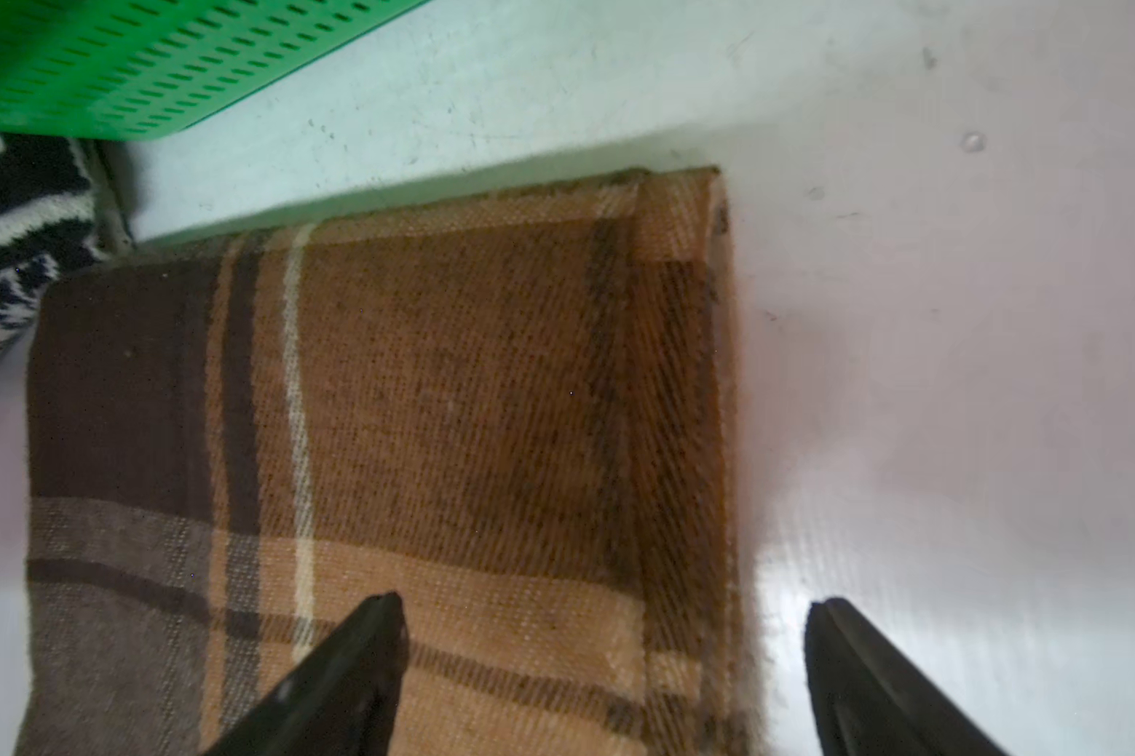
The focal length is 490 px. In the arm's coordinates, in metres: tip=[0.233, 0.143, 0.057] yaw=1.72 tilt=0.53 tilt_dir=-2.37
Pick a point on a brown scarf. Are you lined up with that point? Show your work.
Brown scarf: pixel (418, 402)
Where the gripper would land: (651, 574)
Error right in the image ≈ -0.068 m
Error up in the image ≈ 0.034 m
Image right, in the arm's axes = (cos(yaw), sin(yaw)) = (cos(1.72), sin(1.72)) = (-0.149, 0.989)
Image up, in the arm's axes = (-sin(yaw), cos(yaw)) = (-0.989, -0.149)
Move = error right · image right + error up · image up = -0.068 · (-0.149, 0.989) + 0.034 · (-0.989, -0.149) = (-0.023, -0.072) m
Goal = tip + move = (0.233, 0.143) + (-0.023, -0.072) = (0.210, 0.071) m
Distance to move = √((-0.023)² + (-0.072)²) = 0.076 m
Lined up (within 0.02 m)? 0.076 ≥ 0.02, so no
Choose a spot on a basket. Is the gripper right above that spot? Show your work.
Basket: pixel (117, 20)
Where the gripper would land: (651, 574)
Error right in the image ≈ -0.134 m
Error up in the image ≈ 0.128 m
Image right, in the arm's axes = (cos(yaw), sin(yaw)) = (cos(1.72), sin(1.72)) = (-0.149, 0.989)
Image up, in the arm's axes = (-sin(yaw), cos(yaw)) = (-0.989, -0.149)
Move = error right · image right + error up · image up = -0.134 · (-0.149, 0.989) + 0.128 · (-0.989, -0.149) = (-0.107, -0.152) m
Goal = tip + move = (0.233, 0.143) + (-0.107, -0.152) = (0.126, -0.009) m
Distance to move = √((-0.107)² + (-0.152)²) = 0.186 m
Lined up (within 0.02 m)? 0.186 ≥ 0.02, so no
